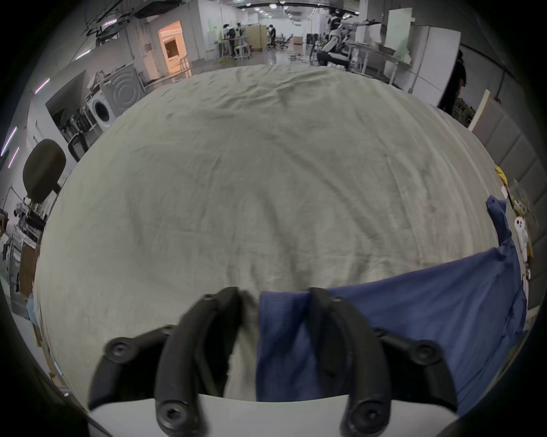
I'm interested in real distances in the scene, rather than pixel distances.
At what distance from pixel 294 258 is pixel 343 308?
0.051 meters

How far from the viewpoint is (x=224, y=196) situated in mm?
140

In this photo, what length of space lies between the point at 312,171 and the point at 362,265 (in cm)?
9.7

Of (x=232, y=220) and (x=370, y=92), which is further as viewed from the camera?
(x=370, y=92)

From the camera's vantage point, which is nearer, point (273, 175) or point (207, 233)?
point (207, 233)

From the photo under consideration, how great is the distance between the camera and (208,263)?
0.113 m

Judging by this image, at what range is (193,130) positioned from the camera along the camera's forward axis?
0.201 meters

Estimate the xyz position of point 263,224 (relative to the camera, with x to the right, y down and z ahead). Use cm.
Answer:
(-0.8, 0.4, 12.6)

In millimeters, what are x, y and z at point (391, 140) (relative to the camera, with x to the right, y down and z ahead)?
(178, -118, 184)

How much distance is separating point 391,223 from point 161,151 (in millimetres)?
293

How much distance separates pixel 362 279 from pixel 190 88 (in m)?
0.599

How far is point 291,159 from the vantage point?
159 mm

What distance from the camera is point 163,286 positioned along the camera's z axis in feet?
0.340

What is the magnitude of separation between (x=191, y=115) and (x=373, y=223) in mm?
320

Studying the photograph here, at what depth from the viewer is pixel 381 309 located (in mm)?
91

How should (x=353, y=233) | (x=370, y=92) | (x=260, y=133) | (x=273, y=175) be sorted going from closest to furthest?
1. (x=353, y=233)
2. (x=273, y=175)
3. (x=260, y=133)
4. (x=370, y=92)

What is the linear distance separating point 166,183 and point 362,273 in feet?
0.684

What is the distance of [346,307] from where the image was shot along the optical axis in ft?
0.233

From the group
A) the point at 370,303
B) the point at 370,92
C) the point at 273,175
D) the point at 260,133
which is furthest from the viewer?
the point at 370,92

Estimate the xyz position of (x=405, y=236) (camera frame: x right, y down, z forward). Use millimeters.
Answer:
(120, 16, 116)

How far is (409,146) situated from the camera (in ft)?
0.594

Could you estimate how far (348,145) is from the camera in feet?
0.564

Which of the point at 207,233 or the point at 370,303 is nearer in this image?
the point at 370,303
